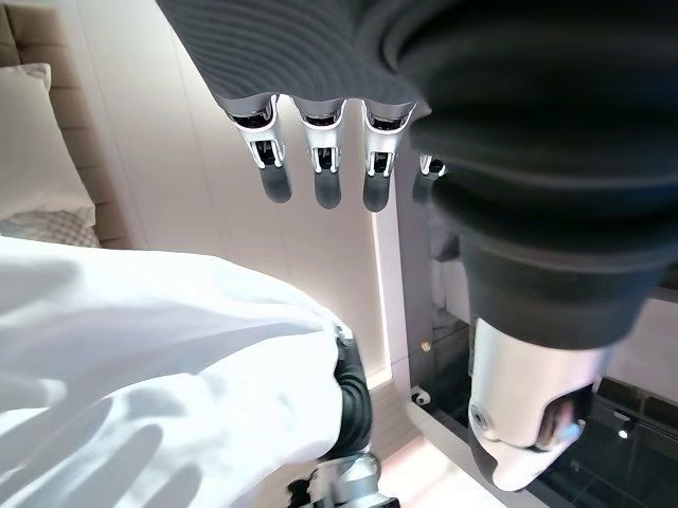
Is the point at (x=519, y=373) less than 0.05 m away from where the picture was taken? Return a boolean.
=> False
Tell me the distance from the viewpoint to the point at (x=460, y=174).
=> Depth: 0.060 m.
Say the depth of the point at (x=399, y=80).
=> Estimated at 0.070 m.
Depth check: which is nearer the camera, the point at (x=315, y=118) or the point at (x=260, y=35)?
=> The point at (x=260, y=35) is closest.
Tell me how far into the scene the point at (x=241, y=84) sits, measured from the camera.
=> Its depth is about 0.084 m.
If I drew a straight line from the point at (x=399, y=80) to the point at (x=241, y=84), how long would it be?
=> 0.041 m or so.
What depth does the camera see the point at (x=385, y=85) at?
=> It's about 0.073 m away.
